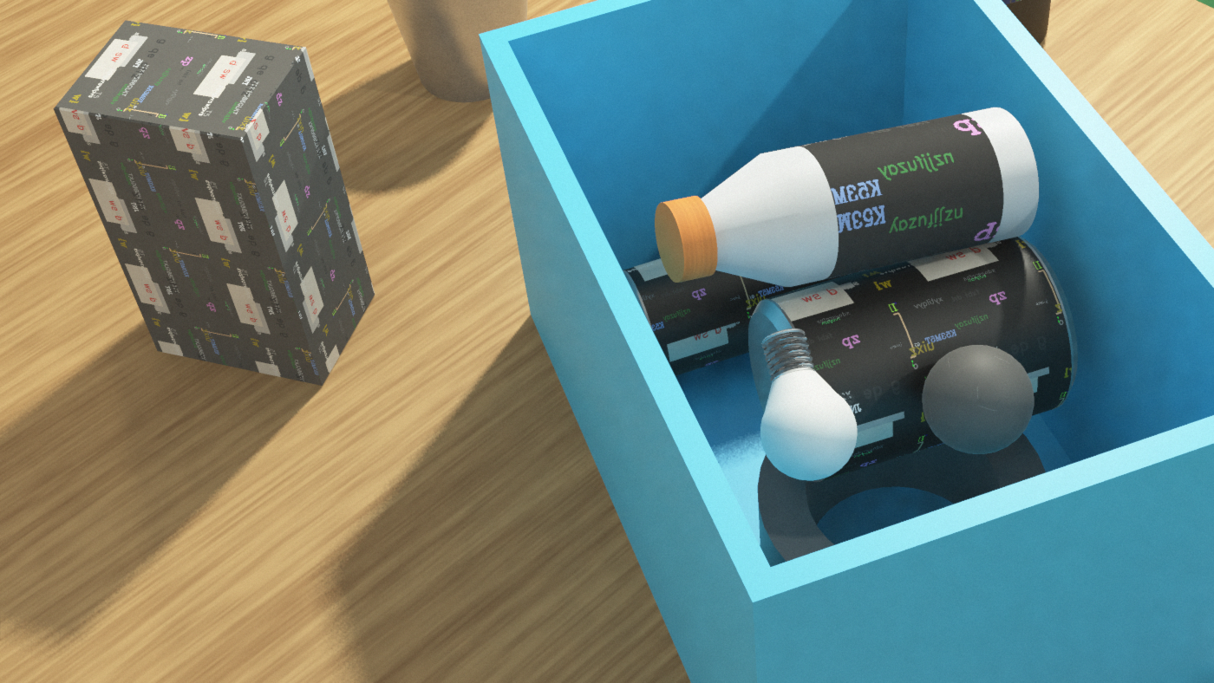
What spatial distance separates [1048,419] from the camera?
0.76 meters

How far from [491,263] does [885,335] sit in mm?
276

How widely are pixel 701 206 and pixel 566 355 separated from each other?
15.1 cm

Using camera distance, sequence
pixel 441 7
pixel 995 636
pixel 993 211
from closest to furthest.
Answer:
pixel 995 636 → pixel 993 211 → pixel 441 7

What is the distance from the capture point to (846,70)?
0.78m

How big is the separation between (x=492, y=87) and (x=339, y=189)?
114 millimetres

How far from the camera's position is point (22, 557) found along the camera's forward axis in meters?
0.77

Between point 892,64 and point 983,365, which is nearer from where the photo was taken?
point 983,365

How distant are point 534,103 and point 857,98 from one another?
0.608ft

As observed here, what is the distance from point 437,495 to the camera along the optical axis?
770 mm

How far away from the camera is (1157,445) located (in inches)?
21.30

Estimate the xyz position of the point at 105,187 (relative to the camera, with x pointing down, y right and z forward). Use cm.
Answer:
(-6.8, -22.0, 76.0)

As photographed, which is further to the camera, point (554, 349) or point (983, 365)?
point (554, 349)

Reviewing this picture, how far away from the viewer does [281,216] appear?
75.0cm

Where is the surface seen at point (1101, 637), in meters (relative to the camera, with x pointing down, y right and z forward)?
(0.104, 0.174, 0.607)

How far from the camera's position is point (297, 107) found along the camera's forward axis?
0.75 metres

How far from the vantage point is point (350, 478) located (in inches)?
30.76
